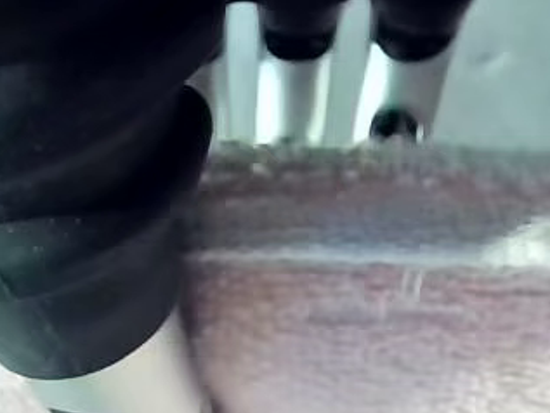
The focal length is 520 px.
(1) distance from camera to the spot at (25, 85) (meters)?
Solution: Roughly 0.064 meters from the viewpoint.
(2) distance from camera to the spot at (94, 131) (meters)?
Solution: Roughly 0.069 meters from the viewpoint.
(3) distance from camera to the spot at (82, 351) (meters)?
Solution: Roughly 0.066 meters from the viewpoint.
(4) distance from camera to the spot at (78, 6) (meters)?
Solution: Roughly 0.060 meters from the viewpoint.
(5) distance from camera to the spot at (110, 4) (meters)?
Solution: Roughly 0.065 meters from the viewpoint.
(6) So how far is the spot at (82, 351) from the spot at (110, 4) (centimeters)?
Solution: Somewhere around 4.4 centimeters.
